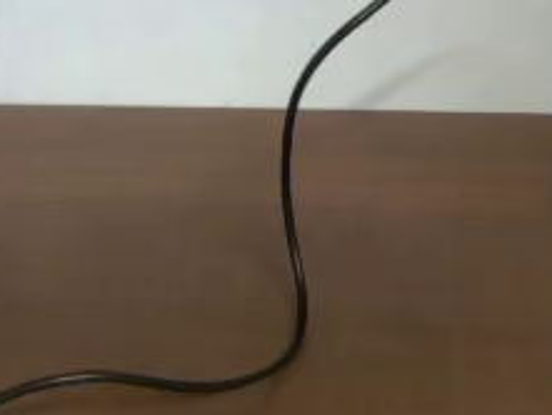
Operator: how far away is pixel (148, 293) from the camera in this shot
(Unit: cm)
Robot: 43.5 cm
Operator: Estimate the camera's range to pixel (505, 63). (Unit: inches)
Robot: 23.2 in
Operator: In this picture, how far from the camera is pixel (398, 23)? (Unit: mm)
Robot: 588 mm
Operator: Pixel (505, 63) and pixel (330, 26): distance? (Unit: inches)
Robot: 5.2 in
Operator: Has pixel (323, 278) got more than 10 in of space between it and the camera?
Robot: Yes
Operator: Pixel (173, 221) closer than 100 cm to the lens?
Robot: Yes
